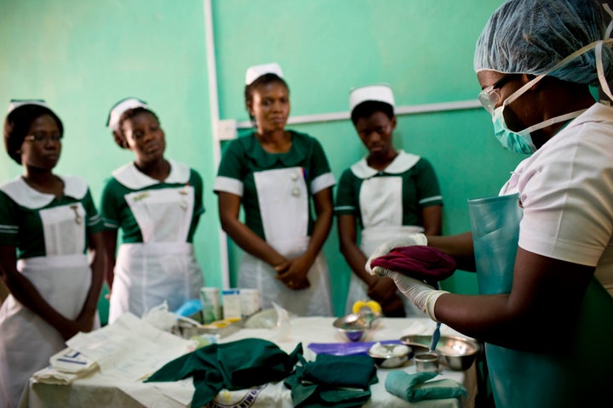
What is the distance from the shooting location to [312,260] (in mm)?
2422

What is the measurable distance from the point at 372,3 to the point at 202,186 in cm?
145

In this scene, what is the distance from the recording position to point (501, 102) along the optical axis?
109 cm

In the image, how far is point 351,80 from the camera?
9.59 feet

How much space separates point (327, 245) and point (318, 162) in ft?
2.07

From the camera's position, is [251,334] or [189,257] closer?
[251,334]

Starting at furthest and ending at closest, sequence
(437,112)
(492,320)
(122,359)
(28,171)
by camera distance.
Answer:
(437,112)
(28,171)
(122,359)
(492,320)

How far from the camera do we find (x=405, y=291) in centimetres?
115

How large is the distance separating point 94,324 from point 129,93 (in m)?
1.68

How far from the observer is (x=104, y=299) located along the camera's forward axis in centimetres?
341

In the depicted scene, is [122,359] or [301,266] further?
[301,266]

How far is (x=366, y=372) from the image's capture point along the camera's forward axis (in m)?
1.29

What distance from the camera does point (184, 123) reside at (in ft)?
10.9

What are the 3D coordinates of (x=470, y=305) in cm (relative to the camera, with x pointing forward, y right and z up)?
(97, 33, -20)

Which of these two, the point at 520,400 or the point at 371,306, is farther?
the point at 371,306

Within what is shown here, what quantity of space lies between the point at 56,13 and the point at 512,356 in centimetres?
367

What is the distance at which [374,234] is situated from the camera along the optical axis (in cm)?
251

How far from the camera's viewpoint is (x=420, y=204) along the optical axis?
251 centimetres

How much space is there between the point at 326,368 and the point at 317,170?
141 cm

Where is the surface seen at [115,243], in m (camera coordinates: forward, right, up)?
(2.70, -1.06, -0.22)

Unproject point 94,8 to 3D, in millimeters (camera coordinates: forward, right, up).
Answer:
(3412, -1492, 1373)

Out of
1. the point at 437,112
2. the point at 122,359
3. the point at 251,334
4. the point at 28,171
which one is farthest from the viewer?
the point at 437,112

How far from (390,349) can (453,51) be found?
1859 millimetres
